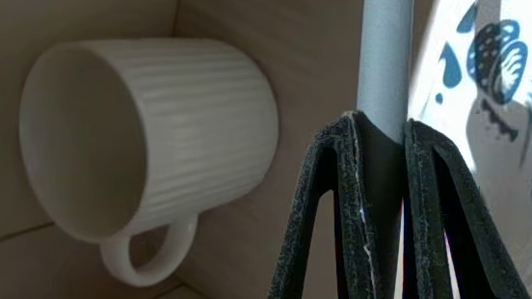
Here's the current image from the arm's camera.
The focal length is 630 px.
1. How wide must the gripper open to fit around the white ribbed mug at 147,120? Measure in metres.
0.117 m.
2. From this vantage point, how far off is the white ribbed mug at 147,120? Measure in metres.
0.253 m.
